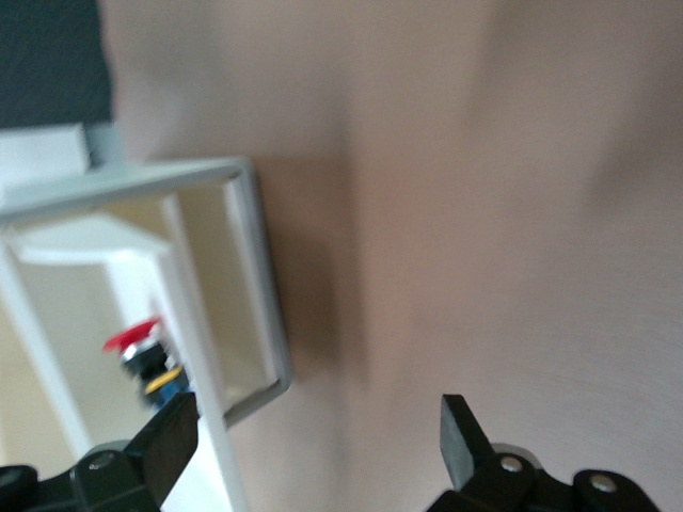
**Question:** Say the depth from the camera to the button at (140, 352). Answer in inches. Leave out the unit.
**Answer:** 13.2

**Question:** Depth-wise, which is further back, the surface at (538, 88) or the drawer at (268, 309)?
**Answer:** drawer at (268, 309)

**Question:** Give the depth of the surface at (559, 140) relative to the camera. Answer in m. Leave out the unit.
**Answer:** 0.202

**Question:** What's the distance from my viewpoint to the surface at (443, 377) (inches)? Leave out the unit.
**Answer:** 12.4

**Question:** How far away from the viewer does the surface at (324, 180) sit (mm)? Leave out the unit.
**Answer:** 348

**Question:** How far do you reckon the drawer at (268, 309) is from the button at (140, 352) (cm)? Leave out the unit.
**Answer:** 15.8

